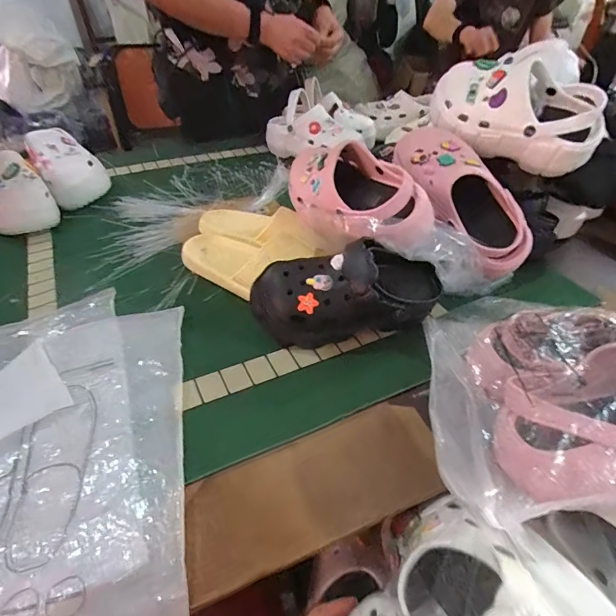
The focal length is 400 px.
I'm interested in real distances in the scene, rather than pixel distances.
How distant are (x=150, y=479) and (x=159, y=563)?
0.244 feet

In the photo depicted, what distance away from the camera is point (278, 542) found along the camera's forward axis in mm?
360

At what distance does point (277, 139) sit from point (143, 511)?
0.941 meters

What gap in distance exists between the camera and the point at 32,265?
0.669 meters

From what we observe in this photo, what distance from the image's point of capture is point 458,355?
1.540ft

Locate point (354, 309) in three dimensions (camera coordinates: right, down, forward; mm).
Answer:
(56, 1, 484)

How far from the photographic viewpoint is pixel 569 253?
0.740 metres

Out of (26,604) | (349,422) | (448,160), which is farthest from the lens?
(448,160)

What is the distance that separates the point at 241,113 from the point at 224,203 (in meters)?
0.436

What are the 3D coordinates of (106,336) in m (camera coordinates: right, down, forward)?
(-0.263, 0.038, 0.523)

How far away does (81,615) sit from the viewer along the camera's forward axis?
1.038ft

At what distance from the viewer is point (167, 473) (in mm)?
389

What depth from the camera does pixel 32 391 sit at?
0.476 metres

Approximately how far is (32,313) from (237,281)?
0.981 ft

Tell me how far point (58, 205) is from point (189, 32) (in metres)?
0.492

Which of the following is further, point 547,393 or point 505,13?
point 505,13

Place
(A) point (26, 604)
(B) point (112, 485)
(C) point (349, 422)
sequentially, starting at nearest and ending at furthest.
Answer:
1. (A) point (26, 604)
2. (B) point (112, 485)
3. (C) point (349, 422)

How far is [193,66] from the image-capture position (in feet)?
3.166

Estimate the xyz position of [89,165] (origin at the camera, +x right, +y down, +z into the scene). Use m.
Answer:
(-0.428, -0.278, 0.787)

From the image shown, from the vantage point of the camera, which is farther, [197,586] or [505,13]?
[505,13]

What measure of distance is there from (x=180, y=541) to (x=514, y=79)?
0.718 metres

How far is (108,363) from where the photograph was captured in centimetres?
48.9

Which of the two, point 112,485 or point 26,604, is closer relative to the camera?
point 26,604
